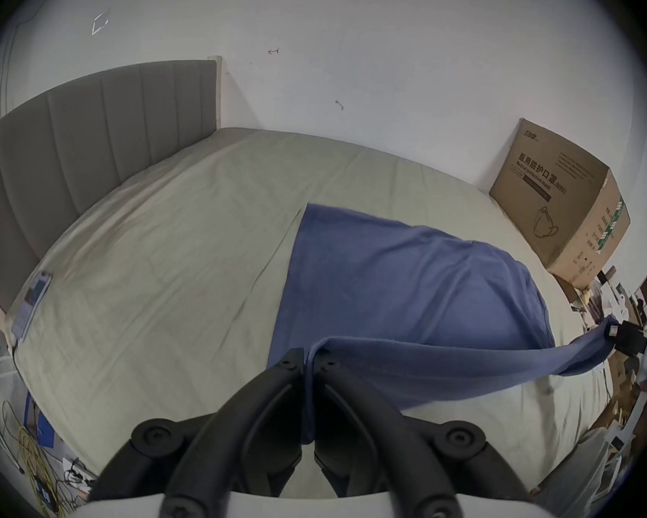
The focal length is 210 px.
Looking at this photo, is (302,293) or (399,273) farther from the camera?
(399,273)

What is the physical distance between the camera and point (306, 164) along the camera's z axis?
60.2 centimetres

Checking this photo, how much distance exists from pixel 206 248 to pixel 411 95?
1006 mm

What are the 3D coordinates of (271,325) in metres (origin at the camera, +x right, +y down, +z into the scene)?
(-0.062, 0.079, 0.243)

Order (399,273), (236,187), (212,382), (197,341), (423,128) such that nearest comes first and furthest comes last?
(212,382) < (197,341) < (399,273) < (236,187) < (423,128)

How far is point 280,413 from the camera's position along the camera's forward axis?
0.067m

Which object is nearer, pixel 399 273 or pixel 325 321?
pixel 325 321

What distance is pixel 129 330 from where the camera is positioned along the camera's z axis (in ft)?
0.608

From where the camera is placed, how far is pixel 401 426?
0.050 m

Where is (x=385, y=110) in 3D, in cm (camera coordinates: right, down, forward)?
(28.7, -66.5, 79.4)

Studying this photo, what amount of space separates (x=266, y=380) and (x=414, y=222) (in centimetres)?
48.4

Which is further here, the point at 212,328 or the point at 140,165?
the point at 140,165

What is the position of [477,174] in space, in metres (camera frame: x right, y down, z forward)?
(0.838, -0.453, 0.912)

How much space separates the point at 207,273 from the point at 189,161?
1.563 feet

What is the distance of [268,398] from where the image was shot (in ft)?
0.214

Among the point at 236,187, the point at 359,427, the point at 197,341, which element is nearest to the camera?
the point at 359,427

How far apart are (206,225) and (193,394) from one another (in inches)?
10.97

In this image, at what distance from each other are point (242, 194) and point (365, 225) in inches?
10.64

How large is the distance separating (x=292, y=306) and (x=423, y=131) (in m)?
1.008

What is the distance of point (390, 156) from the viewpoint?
2.859 feet

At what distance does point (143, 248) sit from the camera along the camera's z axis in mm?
277

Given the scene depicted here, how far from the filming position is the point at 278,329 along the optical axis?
0.241 m

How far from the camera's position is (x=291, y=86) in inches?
29.73
